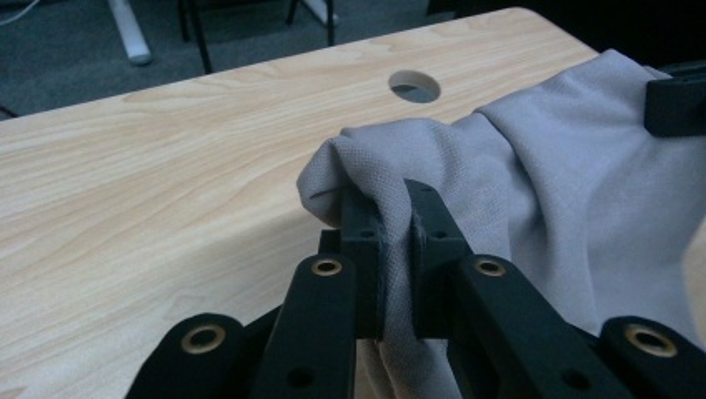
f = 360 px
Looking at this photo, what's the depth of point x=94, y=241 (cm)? 20.9 cm
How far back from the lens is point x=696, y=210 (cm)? 16.1 cm
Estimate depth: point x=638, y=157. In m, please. 0.149 m
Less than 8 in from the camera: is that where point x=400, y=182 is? yes
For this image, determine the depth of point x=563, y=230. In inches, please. 4.5 in
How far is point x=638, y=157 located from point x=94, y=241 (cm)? 28.0 cm
